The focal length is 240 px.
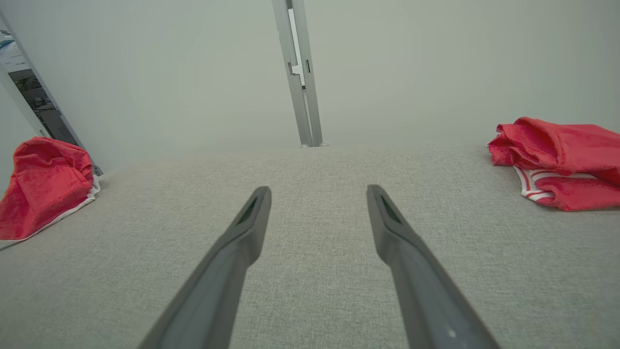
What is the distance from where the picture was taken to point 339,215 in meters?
0.28

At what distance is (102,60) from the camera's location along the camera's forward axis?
800mm

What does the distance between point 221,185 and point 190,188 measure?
0.181 ft

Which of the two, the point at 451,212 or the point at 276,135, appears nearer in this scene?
the point at 451,212

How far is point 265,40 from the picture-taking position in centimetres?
68.6

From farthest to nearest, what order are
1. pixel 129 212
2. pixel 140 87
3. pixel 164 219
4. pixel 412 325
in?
pixel 140 87 > pixel 129 212 > pixel 164 219 > pixel 412 325

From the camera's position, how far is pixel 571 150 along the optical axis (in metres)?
0.26

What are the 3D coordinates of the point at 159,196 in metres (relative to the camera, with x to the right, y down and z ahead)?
(-0.251, 0.038, 0.397)

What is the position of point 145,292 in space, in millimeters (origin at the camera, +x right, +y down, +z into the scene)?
(-169, 122, 240)

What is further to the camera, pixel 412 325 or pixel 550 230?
pixel 550 230

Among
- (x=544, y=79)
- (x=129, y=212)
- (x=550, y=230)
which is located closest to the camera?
(x=550, y=230)

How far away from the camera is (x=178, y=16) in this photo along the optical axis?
2.269 ft

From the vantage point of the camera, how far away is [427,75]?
0.66 metres

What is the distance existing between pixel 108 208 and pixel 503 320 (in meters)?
0.53

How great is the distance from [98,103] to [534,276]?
50.02 inches

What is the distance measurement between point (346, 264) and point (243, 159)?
31.8cm

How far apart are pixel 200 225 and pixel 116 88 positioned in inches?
33.83

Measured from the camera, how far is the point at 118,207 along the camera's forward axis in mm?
389

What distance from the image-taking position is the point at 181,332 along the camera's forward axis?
51mm

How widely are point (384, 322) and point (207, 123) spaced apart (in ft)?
2.79

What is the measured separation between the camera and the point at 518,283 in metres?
0.19

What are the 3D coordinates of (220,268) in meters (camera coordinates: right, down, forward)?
(-0.025, 0.027, 0.068)

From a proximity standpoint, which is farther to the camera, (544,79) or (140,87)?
(140,87)
